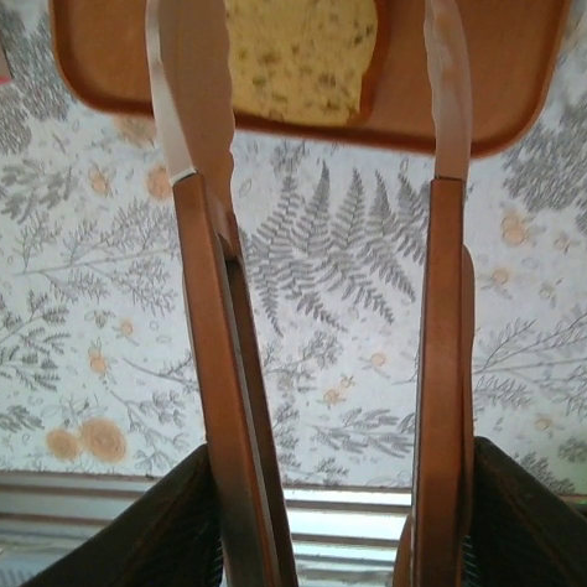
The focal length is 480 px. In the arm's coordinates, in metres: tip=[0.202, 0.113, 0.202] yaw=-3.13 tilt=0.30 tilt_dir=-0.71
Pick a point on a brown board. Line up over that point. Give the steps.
Brown board: at (514, 36)
Spot straight below the gripper: (416, 267)
Offset right in the picture ≈ 0.044 m
Offset up in the picture ≈ 0.115 m
Picture right, in the arm's axes = (cos(yaw), sin(yaw)) = (cos(-3.13), sin(-3.13)) = (-1.000, -0.012)
Picture up, in the arm's axes = (-sin(yaw), cos(yaw)) = (0.012, -1.000)
Move = offset right × picture right + offset up × picture up = 0.044 × (-1.000, -0.012) + 0.115 × (0.012, -1.000) = (-0.043, -0.116) m
New position = tip + move = (0.202, 0.113) + (-0.043, -0.116) = (0.159, -0.003) m
Distance to move = √((-0.043)² + (-0.116)²) = 0.124 m
Already lined up (within 0.02 m)? 0.124 ≥ 0.02, so no
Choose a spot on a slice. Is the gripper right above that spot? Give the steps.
Slice: at (305, 56)
Spot straight below the gripper: (416, 267)
Offset right in the picture ≈ -0.054 m
Offset up in the picture ≈ 0.109 m
Picture right, in the arm's axes = (cos(yaw), sin(yaw)) = (cos(-3.13), sin(-3.13)) = (-1.000, -0.012)
Picture up, in the arm's axes = (-sin(yaw), cos(yaw)) = (0.012, -1.000)
Move = offset right × picture right + offset up × picture up = -0.054 × (-1.000, -0.012) + 0.109 × (0.012, -1.000) = (0.055, -0.108) m
New position = tip + move = (0.202, 0.113) + (0.055, -0.108) = (0.257, 0.005) m
Distance to move = √(0.055² + (-0.108)²) = 0.121 m
Lined up (within 0.02 m)? 0.121 ≥ 0.02, so no
